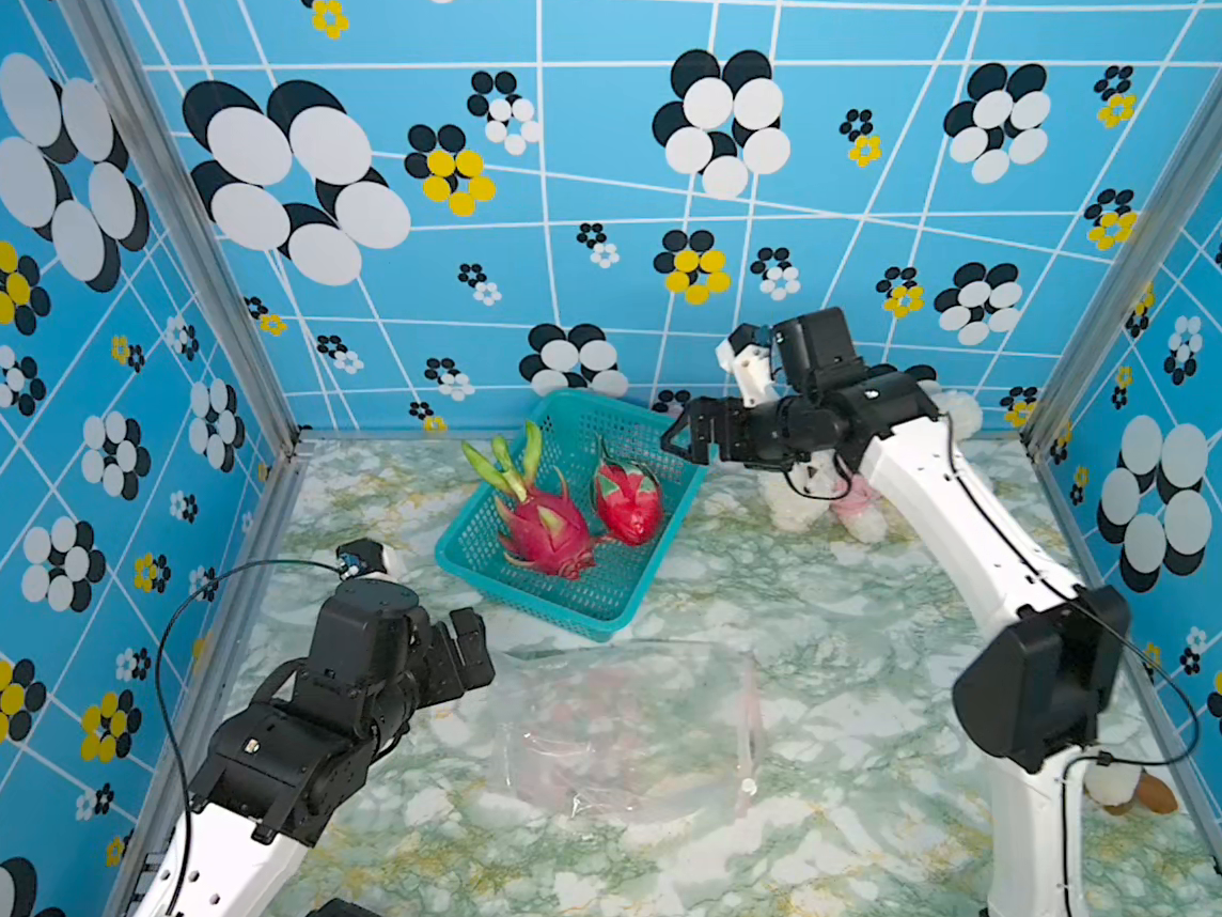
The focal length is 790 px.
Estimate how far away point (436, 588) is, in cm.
105.0
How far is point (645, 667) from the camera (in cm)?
97.6
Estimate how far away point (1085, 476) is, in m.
1.157
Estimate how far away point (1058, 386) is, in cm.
116.0
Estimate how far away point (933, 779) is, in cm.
89.0
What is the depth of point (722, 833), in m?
0.852
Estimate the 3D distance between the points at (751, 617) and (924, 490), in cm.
45.6
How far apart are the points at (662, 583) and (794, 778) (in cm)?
29.9
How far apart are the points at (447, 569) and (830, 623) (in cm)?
49.4
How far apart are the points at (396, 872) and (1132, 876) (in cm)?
77.5
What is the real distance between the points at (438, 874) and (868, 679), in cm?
54.8
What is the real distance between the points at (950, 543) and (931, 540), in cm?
1.8
